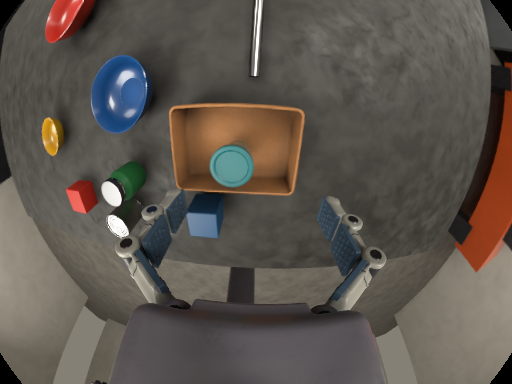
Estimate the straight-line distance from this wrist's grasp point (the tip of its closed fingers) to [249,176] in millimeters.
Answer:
80

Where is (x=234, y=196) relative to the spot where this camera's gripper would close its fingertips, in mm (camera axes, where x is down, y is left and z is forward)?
(-2, 36, 180)

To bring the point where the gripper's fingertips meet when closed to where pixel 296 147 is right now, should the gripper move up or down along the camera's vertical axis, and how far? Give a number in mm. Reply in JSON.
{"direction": "up", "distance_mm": 68}

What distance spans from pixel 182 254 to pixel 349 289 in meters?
0.415

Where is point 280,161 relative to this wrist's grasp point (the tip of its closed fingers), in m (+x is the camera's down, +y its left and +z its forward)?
(-0.058, -0.041, 0.144)

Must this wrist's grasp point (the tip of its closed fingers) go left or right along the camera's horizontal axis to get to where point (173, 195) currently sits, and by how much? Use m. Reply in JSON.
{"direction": "left", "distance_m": 0.057}

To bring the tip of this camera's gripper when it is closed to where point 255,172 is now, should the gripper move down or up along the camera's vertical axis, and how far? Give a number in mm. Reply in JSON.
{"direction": "up", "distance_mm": 41}

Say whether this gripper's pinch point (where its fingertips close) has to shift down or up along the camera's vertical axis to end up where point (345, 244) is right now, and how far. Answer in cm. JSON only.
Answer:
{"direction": "down", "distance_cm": 2.1}

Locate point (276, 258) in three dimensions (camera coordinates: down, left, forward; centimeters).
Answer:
(15.4, -4.7, 40.0)

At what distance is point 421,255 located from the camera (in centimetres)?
180.5

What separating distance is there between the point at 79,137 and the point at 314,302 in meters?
2.797

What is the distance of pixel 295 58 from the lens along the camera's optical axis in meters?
0.209

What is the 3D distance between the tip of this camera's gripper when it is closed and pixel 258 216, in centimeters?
20.4

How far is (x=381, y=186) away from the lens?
0.308 m

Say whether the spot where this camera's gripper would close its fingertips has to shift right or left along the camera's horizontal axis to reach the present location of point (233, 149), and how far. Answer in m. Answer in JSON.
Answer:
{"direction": "left", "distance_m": 0.023}

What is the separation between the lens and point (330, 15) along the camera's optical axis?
0.166m

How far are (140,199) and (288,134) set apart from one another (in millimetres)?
311

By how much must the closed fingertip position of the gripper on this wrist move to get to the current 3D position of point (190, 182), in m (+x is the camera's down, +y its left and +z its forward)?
(-0.024, 0.098, 0.127)

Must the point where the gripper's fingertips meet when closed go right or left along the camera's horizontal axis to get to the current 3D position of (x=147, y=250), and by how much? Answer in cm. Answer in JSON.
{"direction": "left", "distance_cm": 5.6}

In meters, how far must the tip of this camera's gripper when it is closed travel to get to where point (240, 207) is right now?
0.194
